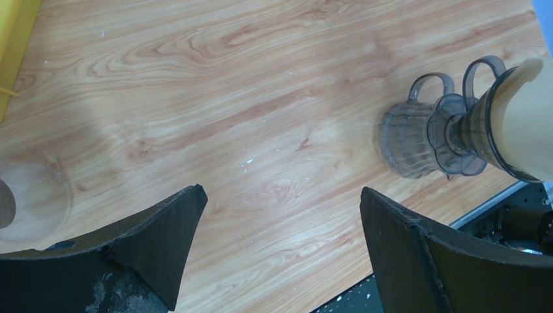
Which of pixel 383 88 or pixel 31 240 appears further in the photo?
pixel 383 88

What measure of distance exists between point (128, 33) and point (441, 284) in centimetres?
37.5

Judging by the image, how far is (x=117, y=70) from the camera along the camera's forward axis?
1.039ft

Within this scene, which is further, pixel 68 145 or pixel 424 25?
pixel 424 25

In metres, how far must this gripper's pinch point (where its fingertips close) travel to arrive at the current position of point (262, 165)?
0.21

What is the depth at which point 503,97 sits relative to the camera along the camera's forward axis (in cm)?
23.9

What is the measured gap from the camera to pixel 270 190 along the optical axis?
35.8cm

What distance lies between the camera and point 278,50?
1.213 feet

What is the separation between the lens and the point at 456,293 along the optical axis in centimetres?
6.8

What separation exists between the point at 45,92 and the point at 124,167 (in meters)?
0.11

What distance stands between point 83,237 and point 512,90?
1.003 feet

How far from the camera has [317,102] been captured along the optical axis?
38.1 centimetres

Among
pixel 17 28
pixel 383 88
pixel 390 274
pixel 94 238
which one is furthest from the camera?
pixel 383 88

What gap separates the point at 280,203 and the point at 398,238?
0.27 meters

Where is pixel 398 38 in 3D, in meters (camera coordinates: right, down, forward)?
(0.175, -0.181, 0.421)

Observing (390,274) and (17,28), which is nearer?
(390,274)

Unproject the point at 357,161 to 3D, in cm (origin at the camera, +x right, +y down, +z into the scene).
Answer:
(10.6, 0.3, 39.3)

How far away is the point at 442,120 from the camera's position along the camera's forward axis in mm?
307

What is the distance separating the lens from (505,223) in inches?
16.93

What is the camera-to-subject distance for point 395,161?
38.2 centimetres

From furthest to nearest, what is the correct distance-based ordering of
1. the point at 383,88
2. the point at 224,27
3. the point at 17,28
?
1. the point at 383,88
2. the point at 224,27
3. the point at 17,28

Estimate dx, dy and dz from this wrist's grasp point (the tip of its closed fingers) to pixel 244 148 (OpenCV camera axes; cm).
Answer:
(-4.4, -3.1, 20.2)

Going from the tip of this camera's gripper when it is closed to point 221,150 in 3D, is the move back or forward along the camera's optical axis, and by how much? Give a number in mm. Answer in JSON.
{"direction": "forward", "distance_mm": 195}

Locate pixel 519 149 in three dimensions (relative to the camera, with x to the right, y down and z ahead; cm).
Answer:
(19.7, -0.8, 23.0)

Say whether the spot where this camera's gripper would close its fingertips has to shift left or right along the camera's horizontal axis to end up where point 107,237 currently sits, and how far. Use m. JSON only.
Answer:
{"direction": "left", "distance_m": 0.049}

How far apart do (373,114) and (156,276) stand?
368 millimetres

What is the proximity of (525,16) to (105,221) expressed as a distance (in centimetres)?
72.8
